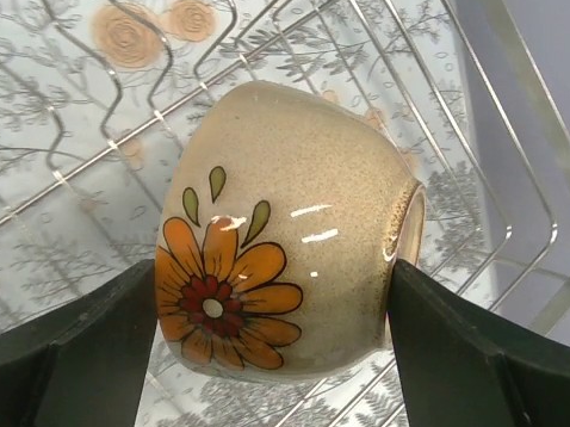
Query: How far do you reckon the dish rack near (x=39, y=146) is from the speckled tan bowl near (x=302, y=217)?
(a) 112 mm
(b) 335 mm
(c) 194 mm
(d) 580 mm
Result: (c)
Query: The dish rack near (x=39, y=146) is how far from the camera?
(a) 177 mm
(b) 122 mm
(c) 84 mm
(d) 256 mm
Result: (d)
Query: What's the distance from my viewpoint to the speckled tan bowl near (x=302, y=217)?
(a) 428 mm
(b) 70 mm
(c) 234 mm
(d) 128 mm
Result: (d)
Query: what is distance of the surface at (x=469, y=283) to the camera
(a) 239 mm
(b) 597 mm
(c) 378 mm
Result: (c)
